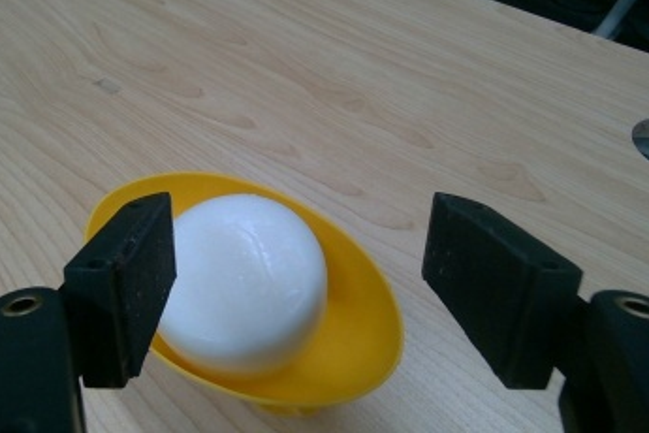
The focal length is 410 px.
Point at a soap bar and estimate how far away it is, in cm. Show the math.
Location: (245, 304)
Endpoints: (233, 375), (260, 197)
Size in the image = √((260 − 233)² + (375 − 197)²) = 180 px
True size ≈ 6.3 cm
Distance from the camera = focal length × true size ÷ size in the image = 410 × 6.3 ÷ 180 = 14.3 cm
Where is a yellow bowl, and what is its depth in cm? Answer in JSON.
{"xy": [348, 360], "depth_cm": 14.3}
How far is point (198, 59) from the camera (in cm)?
30.9
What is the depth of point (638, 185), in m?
0.228
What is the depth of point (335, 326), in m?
0.155
